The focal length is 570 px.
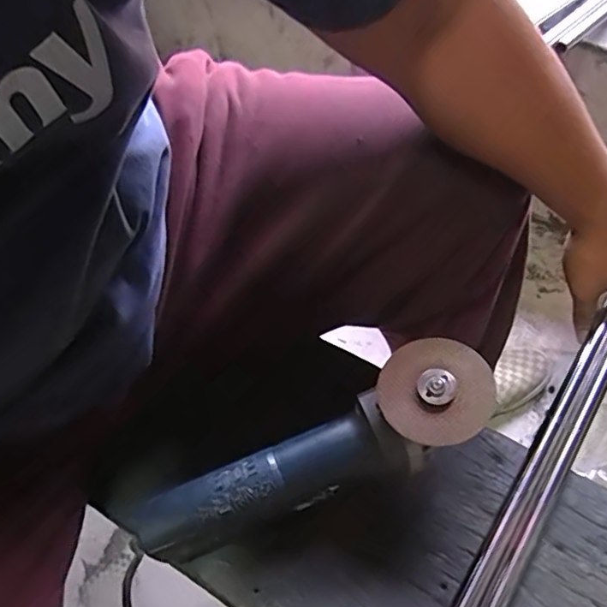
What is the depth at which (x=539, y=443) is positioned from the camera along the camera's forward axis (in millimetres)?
488

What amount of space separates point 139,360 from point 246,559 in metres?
0.194

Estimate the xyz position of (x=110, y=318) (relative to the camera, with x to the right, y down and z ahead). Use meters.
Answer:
(-0.124, 0.011, 0.380)

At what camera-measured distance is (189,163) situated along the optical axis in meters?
0.457

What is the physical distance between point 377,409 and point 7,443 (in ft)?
0.844

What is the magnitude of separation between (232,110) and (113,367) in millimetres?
231

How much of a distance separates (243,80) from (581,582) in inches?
19.65

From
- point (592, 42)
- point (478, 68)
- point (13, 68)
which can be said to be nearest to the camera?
point (13, 68)

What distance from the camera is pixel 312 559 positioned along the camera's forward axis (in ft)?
1.479

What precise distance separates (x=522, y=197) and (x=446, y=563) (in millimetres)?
321

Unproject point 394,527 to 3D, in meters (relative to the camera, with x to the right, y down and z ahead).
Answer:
(0.076, 0.187, 0.456)

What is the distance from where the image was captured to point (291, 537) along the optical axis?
46.1cm

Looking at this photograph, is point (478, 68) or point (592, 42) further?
point (592, 42)

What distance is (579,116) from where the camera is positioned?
1.420 feet

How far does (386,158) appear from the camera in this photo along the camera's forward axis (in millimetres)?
455

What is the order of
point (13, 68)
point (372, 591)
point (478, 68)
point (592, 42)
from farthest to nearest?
point (592, 42)
point (372, 591)
point (478, 68)
point (13, 68)

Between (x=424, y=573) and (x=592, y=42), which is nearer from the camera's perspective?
(x=424, y=573)

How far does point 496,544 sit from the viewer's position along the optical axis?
1.461ft

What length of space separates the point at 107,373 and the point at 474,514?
0.313 metres

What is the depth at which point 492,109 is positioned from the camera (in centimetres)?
39.7

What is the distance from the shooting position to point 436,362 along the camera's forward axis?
0.443 metres

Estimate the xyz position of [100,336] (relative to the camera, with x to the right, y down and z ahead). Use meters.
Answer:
(-0.130, 0.023, 0.380)

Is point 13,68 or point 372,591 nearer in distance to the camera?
point 13,68
